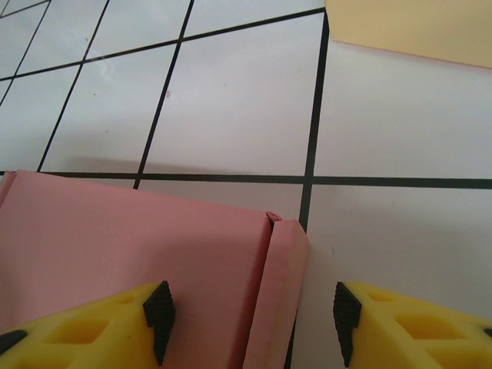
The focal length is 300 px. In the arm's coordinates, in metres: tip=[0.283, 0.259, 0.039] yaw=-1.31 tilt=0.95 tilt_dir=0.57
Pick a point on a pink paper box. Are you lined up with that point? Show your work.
Pink paper box: at (81, 241)
Spot straight below the gripper: (252, 299)
Error right in the picture ~ -0.072 m
Error up in the picture ~ 0.024 m
Picture right, in the arm's axes = (cos(yaw), sin(yaw)) = (cos(-1.31), sin(-1.31)) = (0.258, -0.966)
Picture up, in the arm's axes = (-sin(yaw), cos(yaw)) = (0.966, 0.258)
Move = error right * picture right + error up * picture up = -0.072 * (0.258, -0.966) + 0.024 * (0.966, 0.258) = (0.005, 0.076) m
New position = tip + move = (0.283, 0.259) + (0.005, 0.076) = (0.288, 0.335) m
Distance to move = sqrt(0.005**2 + 0.076**2) = 0.076 m
Lined up (within 0.02 m)? 0.076 >= 0.02, so no
